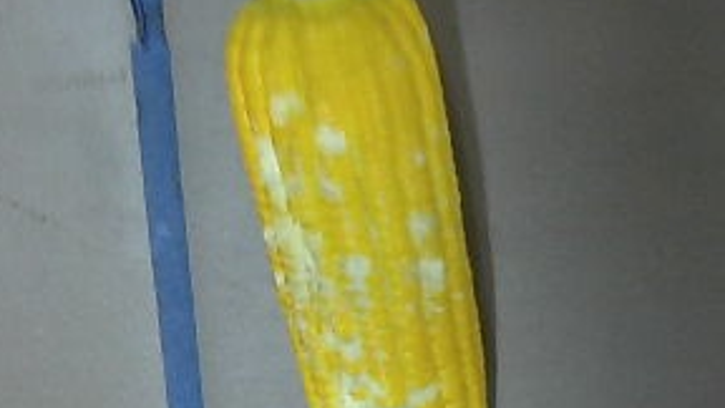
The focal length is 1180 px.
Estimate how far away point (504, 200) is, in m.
0.33
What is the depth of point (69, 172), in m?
0.32
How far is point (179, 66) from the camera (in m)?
0.31
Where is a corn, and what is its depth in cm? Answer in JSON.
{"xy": [333, 64], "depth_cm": 27.5}
